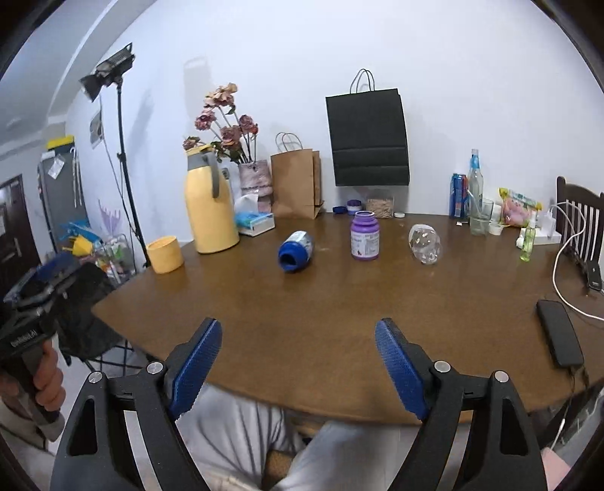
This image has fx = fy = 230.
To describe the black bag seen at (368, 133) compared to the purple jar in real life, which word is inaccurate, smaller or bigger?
smaller
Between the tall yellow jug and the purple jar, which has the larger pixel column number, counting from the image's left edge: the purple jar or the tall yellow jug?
the purple jar
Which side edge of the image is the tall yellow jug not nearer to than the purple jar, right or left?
right
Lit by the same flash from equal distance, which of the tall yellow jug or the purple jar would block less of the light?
the purple jar
